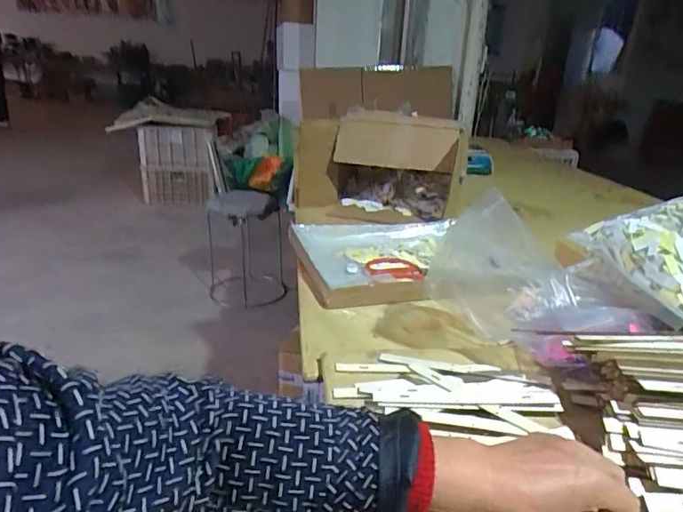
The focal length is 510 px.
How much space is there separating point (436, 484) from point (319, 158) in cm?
95.2

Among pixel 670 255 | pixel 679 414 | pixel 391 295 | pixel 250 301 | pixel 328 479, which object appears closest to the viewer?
pixel 328 479

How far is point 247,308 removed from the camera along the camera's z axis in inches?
83.46

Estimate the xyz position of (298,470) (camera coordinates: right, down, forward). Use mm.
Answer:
(-29, 145, 346)

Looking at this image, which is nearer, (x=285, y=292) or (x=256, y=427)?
(x=256, y=427)

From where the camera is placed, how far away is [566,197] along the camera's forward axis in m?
1.637

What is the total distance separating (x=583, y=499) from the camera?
35.6cm

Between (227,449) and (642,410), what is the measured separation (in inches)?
14.26

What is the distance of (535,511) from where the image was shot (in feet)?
1.162

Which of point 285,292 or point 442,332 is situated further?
point 285,292

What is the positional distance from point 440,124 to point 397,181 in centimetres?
20.4

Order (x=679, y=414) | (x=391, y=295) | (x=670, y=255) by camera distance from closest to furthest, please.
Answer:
(x=679, y=414) < (x=670, y=255) < (x=391, y=295)

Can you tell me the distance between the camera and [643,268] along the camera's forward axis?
0.579 meters

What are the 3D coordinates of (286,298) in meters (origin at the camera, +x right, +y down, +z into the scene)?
(-0.232, 0.181, 2.199)

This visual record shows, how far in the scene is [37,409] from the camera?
0.251 m

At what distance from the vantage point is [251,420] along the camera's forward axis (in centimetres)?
35.1

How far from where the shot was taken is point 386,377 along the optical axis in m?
0.589

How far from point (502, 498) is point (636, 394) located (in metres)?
0.197

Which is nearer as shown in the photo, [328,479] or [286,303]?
[328,479]

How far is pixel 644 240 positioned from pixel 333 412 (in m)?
0.447

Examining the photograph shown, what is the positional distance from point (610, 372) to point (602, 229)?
222mm

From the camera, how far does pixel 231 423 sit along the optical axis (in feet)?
1.139

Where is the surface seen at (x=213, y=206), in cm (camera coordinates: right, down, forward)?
(-51.5, -20.1, 210.8)
